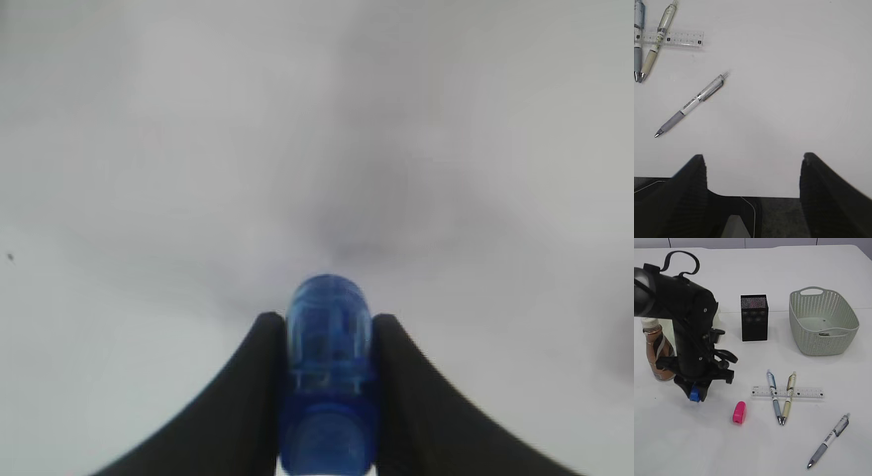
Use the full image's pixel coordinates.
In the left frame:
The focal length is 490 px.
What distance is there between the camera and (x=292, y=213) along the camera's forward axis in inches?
5.32

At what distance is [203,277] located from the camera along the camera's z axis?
0.15 meters

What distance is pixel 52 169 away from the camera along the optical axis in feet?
0.45

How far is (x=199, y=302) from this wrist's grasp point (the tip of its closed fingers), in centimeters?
5.0

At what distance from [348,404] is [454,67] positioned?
0.08m

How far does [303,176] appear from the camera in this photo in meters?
0.13

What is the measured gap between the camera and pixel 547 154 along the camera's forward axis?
0.12 meters

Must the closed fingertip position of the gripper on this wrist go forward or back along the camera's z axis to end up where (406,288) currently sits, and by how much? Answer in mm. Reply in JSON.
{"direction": "forward", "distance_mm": 20}

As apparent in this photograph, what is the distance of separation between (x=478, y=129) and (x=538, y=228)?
0.03 metres

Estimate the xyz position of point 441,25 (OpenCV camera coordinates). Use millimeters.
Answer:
(28, -45, 112)

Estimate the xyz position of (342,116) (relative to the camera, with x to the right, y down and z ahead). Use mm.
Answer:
(6, -27, 123)

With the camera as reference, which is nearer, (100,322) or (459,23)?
(459,23)

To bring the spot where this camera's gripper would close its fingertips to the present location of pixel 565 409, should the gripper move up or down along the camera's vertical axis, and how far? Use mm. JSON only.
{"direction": "down", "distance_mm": 26}

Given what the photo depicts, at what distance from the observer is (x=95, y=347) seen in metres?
0.16

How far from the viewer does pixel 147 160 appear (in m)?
0.13

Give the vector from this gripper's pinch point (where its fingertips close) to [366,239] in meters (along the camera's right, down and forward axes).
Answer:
(0.011, -0.027, 0.015)

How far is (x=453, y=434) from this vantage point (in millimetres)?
71

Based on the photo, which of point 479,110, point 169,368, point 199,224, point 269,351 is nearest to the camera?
point 269,351

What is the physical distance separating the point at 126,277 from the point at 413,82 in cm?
10.1

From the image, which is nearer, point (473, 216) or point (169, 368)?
point (473, 216)

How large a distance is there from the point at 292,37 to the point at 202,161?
41mm

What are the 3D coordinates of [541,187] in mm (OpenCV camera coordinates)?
(57, -9, 125)

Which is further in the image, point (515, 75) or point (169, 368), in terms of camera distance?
point (169, 368)

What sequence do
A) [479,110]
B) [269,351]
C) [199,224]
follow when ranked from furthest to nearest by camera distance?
[199,224]
[479,110]
[269,351]

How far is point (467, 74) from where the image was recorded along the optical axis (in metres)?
0.12

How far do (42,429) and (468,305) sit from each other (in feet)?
0.52

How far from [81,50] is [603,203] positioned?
0.450ft
